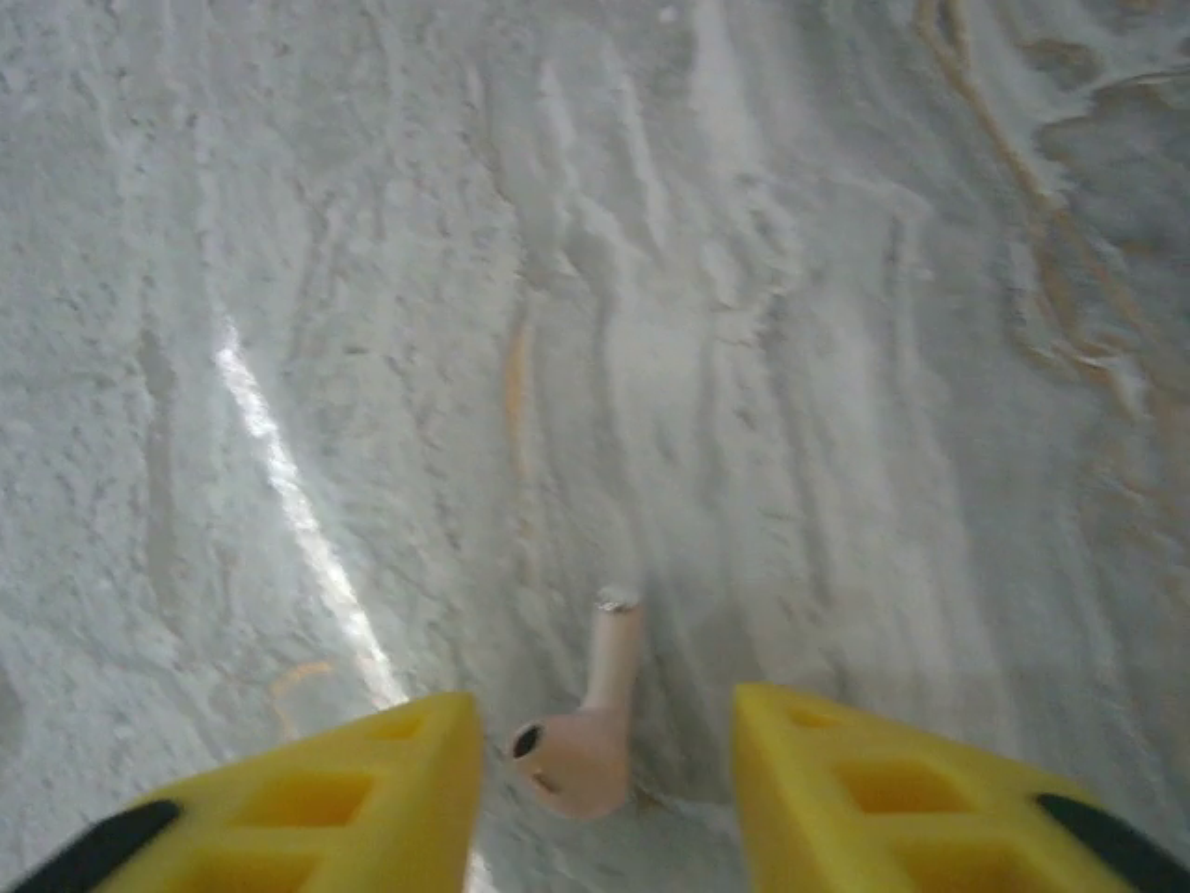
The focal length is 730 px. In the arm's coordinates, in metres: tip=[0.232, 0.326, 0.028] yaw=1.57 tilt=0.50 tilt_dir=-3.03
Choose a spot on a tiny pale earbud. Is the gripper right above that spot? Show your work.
Tiny pale earbud: pixel (571, 754)
Where the gripper would land: (607, 709)
Gap right in the picture ≈ -0.004 m
Gap up in the picture ≈ -0.004 m
Picture right, in the arm's axes = (cos(yaw), sin(yaw)) = (cos(1.57), sin(1.57)) = (0.001, 1.000)
Picture up, in the arm's axes = (-sin(yaw), cos(yaw)) = (-1.000, 0.001)
Move = gap right · picture right + gap up · picture up = -0.004 · (0.001, 1.000) + (-0.004) · (-1.000, 0.001) = (0.004, -0.004) m
New position = tip + move = (0.232, 0.326) + (0.004, -0.004) = (0.236, 0.322) m
Length of the move = √(0.004² + (-0.004)²) = 0.006 m
Lined up (within 0.02 m)? 0.006 < 0.02, so yes
